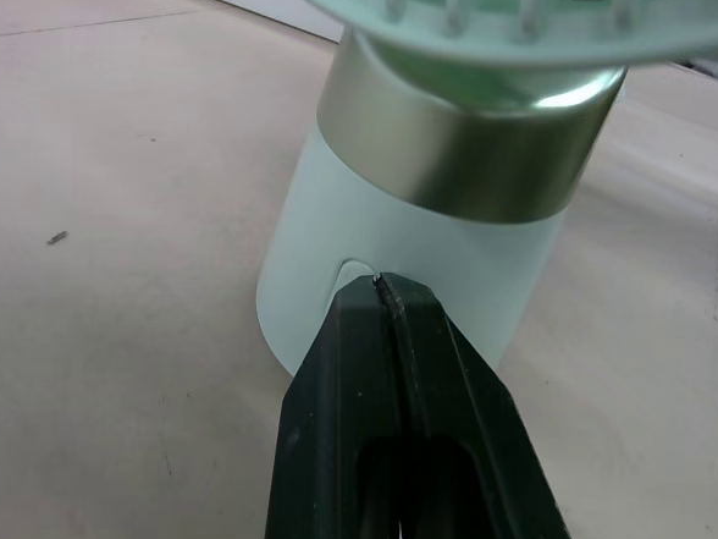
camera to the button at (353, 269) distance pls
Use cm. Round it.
11 centimetres
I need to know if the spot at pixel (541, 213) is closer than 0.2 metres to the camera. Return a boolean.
true
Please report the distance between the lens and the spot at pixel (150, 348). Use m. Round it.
0.13 metres
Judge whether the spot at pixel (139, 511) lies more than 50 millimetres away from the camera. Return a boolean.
true
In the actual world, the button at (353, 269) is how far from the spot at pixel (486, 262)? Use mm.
29 millimetres
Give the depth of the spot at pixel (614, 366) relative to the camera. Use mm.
159 millimetres
